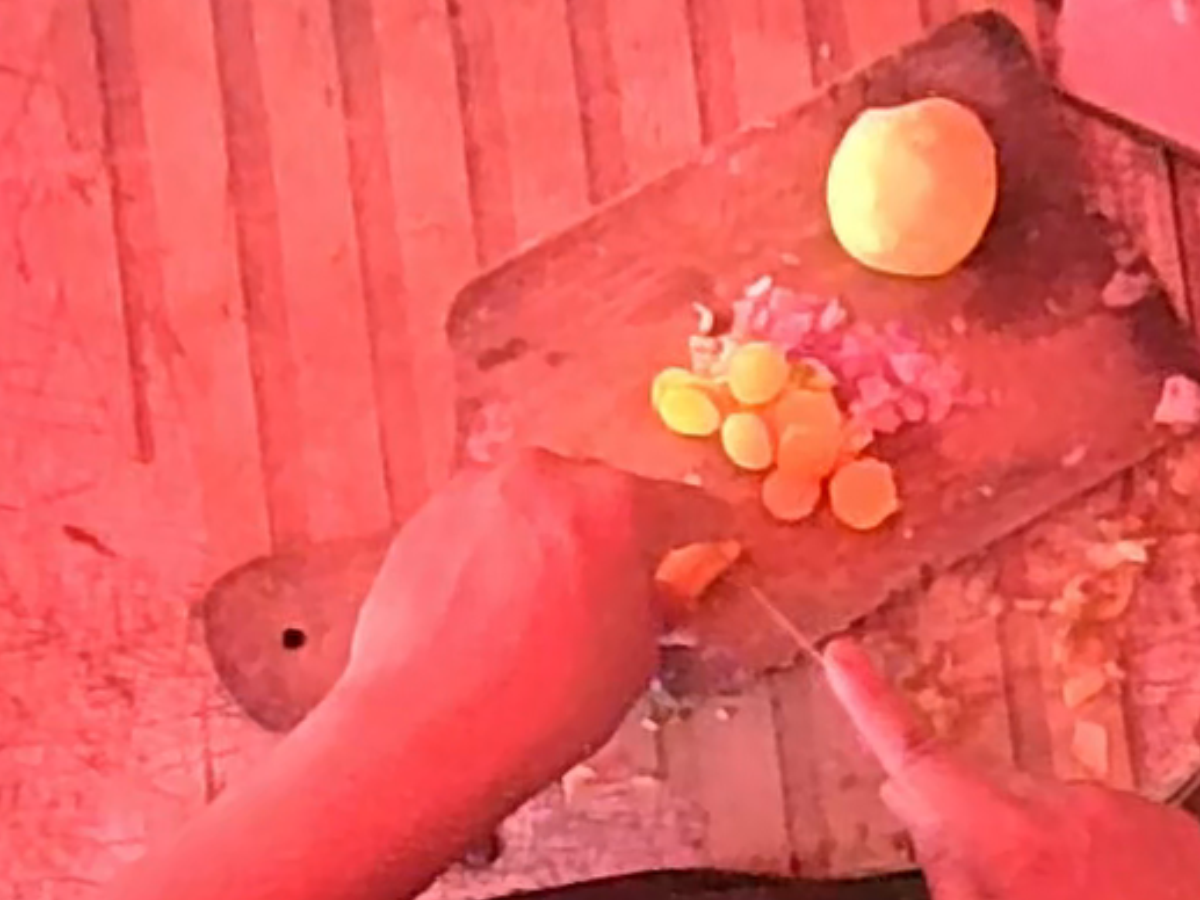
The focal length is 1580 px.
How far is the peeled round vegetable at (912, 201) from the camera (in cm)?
53.0
